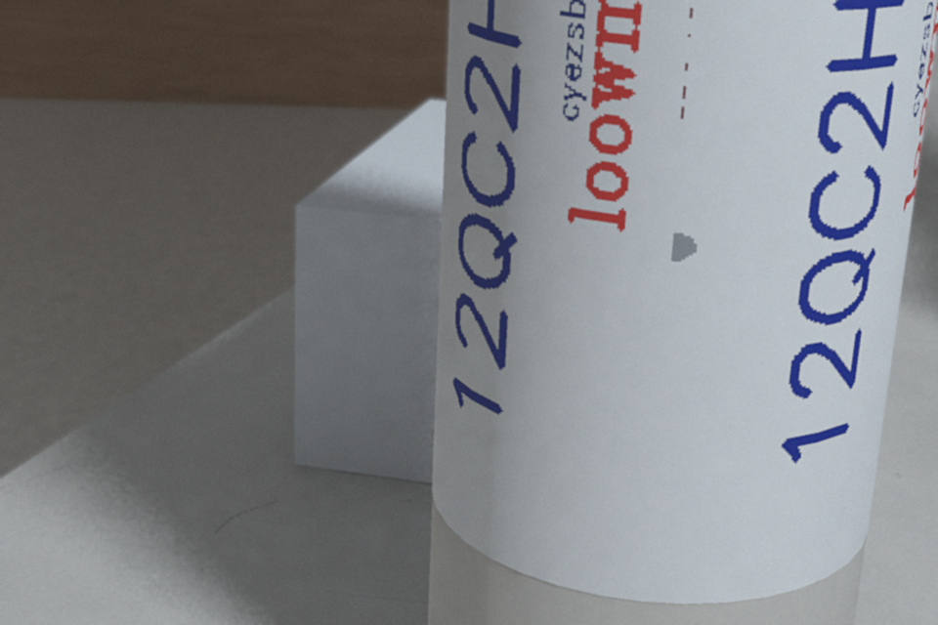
The estimated depth of pixel <908, 216> from the camera is 195 mm.
Pixel <148, 311> is at a depth of 2294 mm.
The distance from the camera to pixel <479, 408> is 199 mm.
For pixel <614, 325> versus pixel <934, 85>, closer to the camera is pixel <614, 325>.
